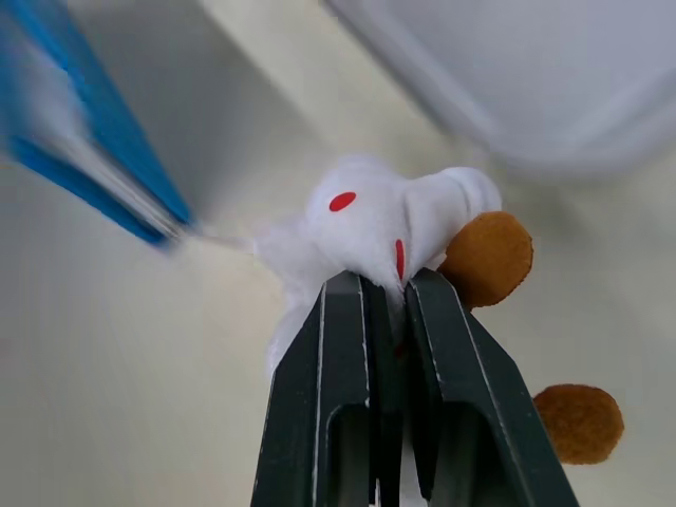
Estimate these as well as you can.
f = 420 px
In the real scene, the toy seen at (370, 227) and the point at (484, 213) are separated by 25mm, point to point.
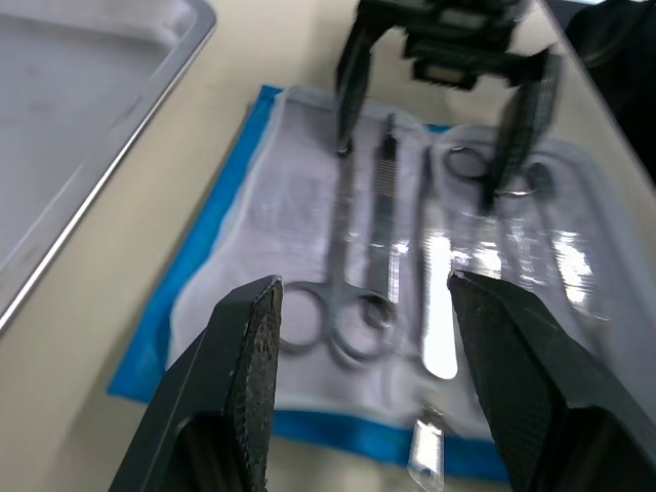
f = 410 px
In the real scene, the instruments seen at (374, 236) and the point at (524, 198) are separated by 80mm, point to point.
